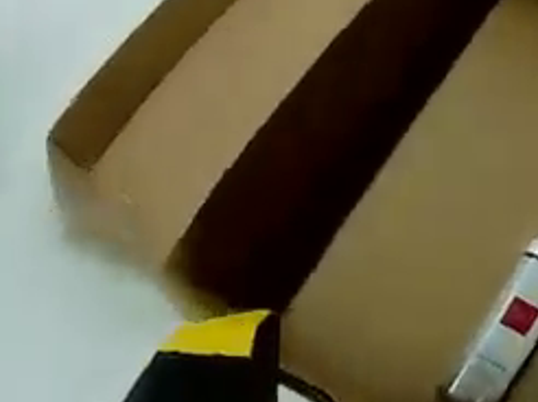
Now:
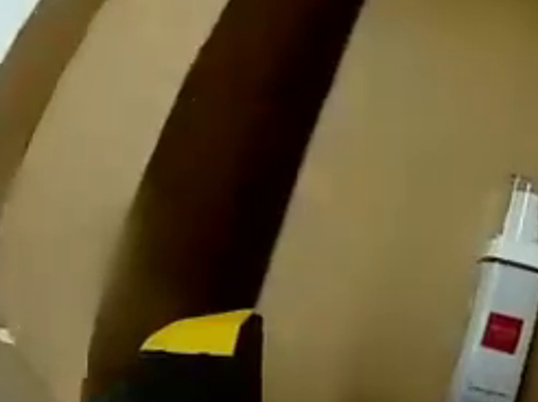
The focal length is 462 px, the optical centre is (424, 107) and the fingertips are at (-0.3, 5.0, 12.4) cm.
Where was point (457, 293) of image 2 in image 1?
[493, 280]
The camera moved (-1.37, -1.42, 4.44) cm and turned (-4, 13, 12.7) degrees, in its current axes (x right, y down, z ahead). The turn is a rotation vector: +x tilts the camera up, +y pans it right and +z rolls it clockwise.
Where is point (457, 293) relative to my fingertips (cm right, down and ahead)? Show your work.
In image 1: (493, 280)
Lens distortion: noticeable, but triangulation still works here
Without the rotation = (493, 280) rotated by (4, -13, -12.7) degrees = (420, 235)
Disparity in y = 235 - 293 = -58 px
Pixels from centre = 235 - 107 = 128 px
Depth = (focal length * move down - pixels from centre * move ahead) / disparity = (462 * (-1.42) - 128 * 4.44) / (-58) = (-656.04 - 568.32) / (-58) = -1224.36 / (-58) = 21.1 cm
Right of the camera: about 1.6 cm
Down from the camera: about 9.0 cm
From the fingertips = (right, down, depth) - fingertips = (1.6, 9.0, 21.1) - (-0.3, 5.0, 12.4) = (1.9, 4.0, 8.7) cm
Would closing now pinch that exact spot? no
